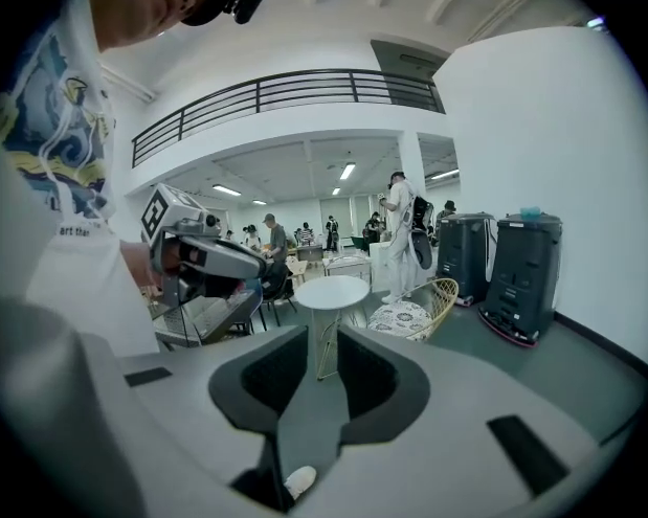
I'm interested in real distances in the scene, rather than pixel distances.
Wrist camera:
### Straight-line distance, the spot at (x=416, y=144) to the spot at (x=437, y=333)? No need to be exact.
~8 feet

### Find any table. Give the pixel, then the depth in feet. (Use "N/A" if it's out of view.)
(x=331, y=292), 3 feet

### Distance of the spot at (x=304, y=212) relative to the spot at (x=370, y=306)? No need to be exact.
~12 feet

